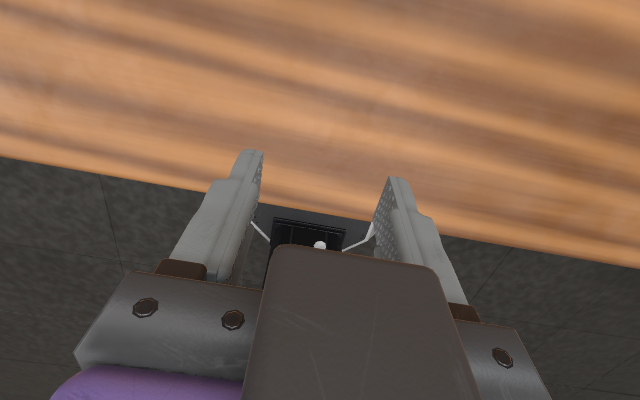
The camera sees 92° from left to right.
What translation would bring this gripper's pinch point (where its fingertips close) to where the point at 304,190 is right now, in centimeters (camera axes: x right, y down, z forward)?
(-1.7, -0.3, 17.4)

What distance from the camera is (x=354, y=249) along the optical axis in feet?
4.77

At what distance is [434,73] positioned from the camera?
0.26 m

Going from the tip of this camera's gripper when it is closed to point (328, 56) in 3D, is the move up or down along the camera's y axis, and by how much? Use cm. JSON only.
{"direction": "up", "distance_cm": 11.1}

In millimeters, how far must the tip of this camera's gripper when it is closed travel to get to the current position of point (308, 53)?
148

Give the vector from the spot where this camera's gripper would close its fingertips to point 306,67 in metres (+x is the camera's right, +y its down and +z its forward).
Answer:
(-0.012, -0.104, 0.102)

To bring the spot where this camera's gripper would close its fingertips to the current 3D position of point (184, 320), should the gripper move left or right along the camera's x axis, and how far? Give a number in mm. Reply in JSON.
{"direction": "left", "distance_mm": 28}

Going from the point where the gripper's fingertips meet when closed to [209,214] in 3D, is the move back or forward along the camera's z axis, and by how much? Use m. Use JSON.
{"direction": "back", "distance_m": 0.054}

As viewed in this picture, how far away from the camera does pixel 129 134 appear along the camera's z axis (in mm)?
300

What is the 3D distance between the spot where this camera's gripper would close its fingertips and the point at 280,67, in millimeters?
150

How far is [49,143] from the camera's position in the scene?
30.8 cm

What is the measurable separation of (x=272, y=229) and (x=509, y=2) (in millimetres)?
913

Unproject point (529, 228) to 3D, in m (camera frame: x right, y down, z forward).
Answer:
(0.237, 0.032, 0.354)

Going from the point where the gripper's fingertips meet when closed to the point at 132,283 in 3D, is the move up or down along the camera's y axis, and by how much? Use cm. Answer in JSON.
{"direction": "down", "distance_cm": 2.5}

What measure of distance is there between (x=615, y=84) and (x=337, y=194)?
25.7 centimetres

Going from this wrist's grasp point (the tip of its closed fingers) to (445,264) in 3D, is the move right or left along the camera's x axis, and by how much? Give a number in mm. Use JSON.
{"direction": "right", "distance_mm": 42}

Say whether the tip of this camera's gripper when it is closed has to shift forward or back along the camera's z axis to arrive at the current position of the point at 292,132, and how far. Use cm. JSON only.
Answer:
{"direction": "forward", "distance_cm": 13.6}

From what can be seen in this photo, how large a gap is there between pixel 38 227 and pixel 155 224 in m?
0.55

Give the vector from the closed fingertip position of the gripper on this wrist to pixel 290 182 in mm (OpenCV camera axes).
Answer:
(-32, -12, 168)

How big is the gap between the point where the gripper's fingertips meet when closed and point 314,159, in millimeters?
156
